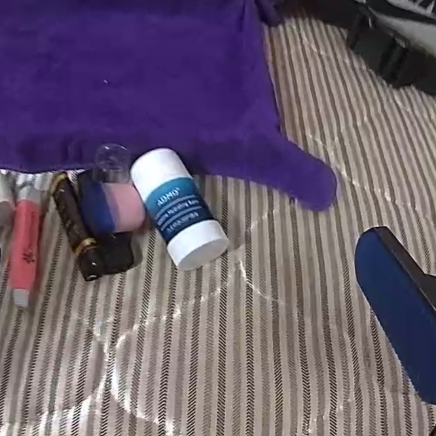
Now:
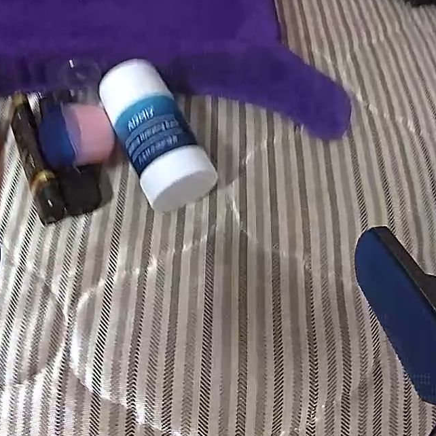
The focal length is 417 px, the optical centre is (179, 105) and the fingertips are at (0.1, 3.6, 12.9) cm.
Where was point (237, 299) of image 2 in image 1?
[245, 337]
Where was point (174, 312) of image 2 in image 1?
[195, 348]
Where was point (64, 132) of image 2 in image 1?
[105, 207]
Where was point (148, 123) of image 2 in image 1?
[174, 201]
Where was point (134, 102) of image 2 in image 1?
[161, 184]
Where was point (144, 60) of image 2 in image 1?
[169, 148]
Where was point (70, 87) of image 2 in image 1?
[103, 167]
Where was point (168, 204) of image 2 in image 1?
[189, 264]
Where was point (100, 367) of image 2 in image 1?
[136, 392]
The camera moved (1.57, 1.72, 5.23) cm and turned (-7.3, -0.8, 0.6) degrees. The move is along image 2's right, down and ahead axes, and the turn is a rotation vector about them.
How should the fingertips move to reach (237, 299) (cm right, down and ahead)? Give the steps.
Match in image 1: (245, 337)
Lens distortion: too large to triangulate
Depth by eye ≈ 17.7 cm
Right of the camera ≈ 2.7 cm
Down from the camera ≈ 9.0 cm
From the fingertips = (right, down, depth) − fingertips = (2.7, 9.0, 17.7) − (0.1, 3.6, 12.9) = (2.6, 5.4, 4.8) cm
Between the fingers? no
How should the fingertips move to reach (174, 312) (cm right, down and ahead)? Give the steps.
Match in image 1: (195, 348)
Lens distortion: too large to triangulate
Depth by eye ≈ 17.5 cm
Right of the camera ≈ -0.2 cm
Down from the camera ≈ 9.5 cm
From the fingertips = (right, down, depth) − fingertips = (-0.2, 9.5, 17.5) − (0.1, 3.6, 12.9) = (-0.3, 5.9, 4.6) cm
Between the fingers? no
